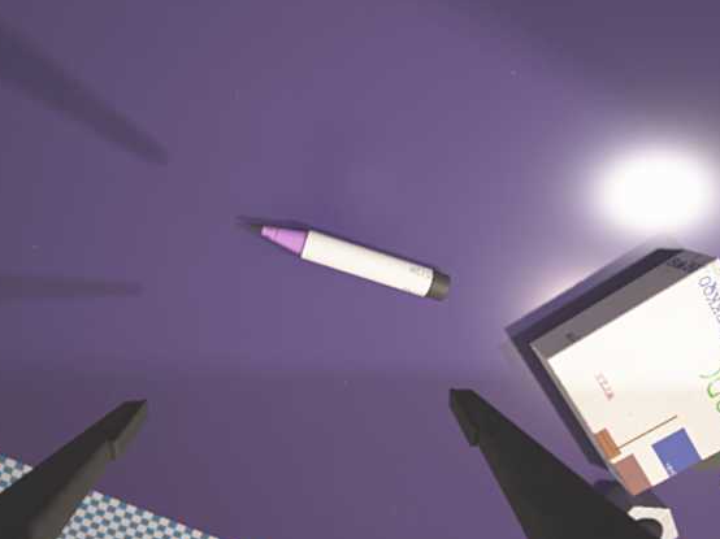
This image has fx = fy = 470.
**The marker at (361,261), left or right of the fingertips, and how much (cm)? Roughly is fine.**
Something like 3 centimetres to the right.

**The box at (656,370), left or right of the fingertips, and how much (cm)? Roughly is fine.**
Something like 19 centimetres to the right.

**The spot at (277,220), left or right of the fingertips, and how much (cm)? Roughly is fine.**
Something like 2 centimetres to the left.

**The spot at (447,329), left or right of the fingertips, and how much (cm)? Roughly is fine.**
Something like 8 centimetres to the right.

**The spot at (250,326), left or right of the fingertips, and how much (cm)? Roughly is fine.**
Something like 4 centimetres to the left.

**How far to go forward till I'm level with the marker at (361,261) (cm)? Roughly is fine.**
The marker at (361,261) is 12 centimetres ahead.

